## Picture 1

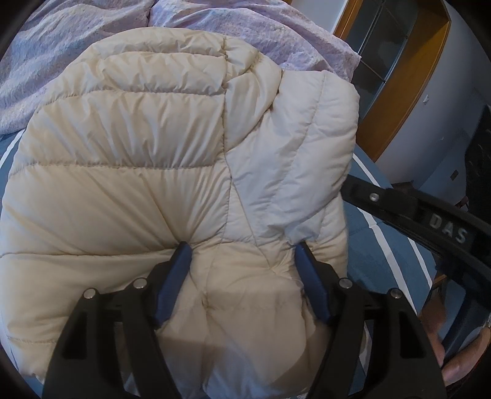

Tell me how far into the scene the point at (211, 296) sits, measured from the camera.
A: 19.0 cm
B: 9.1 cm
B

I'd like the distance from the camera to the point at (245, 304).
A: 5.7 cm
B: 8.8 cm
B

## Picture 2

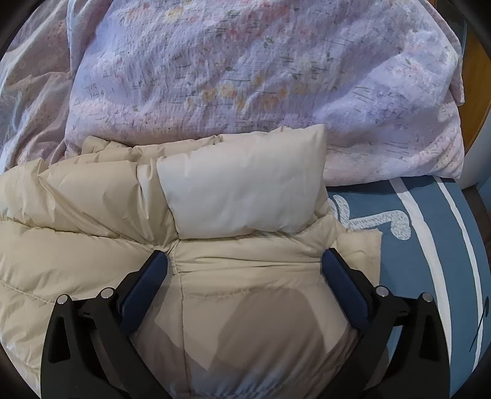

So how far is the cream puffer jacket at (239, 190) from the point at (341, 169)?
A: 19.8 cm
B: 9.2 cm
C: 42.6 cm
B

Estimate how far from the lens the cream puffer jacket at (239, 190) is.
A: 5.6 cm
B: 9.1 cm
B

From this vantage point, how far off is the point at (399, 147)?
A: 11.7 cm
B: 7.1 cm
A

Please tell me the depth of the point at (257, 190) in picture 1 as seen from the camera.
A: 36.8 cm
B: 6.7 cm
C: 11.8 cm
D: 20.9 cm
C

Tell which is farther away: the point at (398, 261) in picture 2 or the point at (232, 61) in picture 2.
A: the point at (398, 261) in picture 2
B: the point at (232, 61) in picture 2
A

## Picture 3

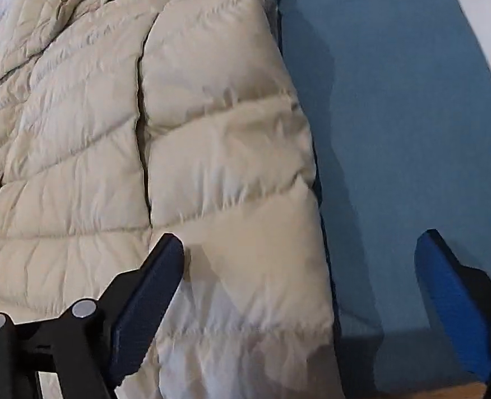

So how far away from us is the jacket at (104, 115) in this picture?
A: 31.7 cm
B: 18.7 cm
B

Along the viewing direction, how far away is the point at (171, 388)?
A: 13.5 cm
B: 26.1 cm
A

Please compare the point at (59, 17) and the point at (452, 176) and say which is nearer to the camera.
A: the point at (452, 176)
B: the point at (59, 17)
A

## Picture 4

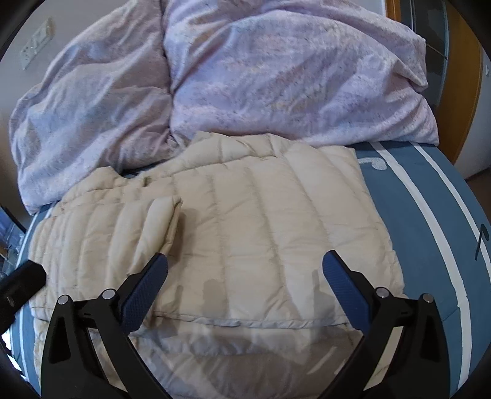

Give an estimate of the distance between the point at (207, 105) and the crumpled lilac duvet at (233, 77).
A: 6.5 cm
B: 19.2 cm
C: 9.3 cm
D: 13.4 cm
A

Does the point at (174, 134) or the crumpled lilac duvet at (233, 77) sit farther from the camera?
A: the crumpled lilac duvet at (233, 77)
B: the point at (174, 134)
B

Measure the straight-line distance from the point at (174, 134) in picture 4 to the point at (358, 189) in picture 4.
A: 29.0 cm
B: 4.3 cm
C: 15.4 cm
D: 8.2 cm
A

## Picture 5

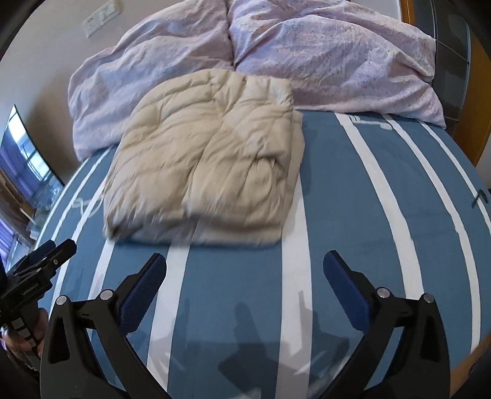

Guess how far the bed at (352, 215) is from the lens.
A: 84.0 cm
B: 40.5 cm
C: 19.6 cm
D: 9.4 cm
C

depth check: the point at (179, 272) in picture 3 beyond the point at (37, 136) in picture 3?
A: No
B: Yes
A

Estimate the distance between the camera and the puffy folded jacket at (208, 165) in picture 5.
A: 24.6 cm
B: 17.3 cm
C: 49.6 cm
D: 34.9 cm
B

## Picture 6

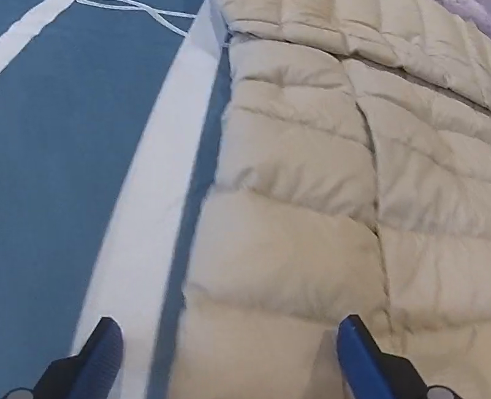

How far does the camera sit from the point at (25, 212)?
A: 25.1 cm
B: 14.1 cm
B

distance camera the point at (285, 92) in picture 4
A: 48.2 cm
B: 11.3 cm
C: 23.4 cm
C

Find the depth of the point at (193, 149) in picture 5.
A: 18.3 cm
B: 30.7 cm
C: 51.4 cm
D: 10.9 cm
A

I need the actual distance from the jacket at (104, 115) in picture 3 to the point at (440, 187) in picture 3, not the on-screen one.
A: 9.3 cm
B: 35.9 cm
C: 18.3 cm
C

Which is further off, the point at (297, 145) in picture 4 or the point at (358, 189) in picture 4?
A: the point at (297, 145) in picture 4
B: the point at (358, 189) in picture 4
A

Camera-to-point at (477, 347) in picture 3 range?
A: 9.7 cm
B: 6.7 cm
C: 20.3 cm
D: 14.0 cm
B

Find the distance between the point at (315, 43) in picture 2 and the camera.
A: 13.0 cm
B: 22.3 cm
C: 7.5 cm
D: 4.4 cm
C

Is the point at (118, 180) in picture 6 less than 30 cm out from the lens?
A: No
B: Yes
B

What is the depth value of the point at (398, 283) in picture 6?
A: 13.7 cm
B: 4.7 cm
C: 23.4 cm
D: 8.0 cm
A

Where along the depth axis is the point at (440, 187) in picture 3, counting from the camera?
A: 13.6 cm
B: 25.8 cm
A

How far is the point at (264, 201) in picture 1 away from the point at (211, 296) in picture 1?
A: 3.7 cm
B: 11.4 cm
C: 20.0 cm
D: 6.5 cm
D

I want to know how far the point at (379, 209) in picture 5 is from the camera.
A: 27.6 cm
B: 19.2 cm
B

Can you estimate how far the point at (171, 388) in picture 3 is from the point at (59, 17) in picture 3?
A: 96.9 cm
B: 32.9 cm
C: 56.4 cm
B

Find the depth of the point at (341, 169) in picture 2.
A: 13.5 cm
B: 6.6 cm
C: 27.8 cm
A

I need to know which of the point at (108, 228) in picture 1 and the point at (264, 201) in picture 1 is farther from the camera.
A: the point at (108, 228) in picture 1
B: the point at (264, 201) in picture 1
B

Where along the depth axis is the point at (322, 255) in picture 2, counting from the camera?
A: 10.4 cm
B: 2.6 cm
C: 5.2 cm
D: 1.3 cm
A

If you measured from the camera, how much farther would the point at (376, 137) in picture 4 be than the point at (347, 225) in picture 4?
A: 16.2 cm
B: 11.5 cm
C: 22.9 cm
B

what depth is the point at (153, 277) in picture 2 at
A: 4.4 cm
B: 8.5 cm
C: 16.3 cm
B

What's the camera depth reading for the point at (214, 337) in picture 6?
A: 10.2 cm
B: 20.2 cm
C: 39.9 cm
A

